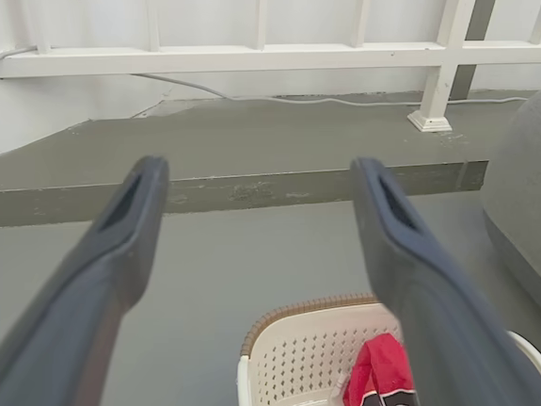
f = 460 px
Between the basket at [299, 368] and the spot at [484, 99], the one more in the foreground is the basket at [299, 368].
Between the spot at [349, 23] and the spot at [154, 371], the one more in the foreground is the spot at [154, 371].
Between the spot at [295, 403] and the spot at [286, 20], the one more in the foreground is the spot at [295, 403].
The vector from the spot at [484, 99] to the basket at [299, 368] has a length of 90.6 cm.
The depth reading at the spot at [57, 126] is 90.0 cm.
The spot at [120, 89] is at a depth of 98.9 cm.
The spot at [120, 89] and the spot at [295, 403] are 74.2 cm apart.
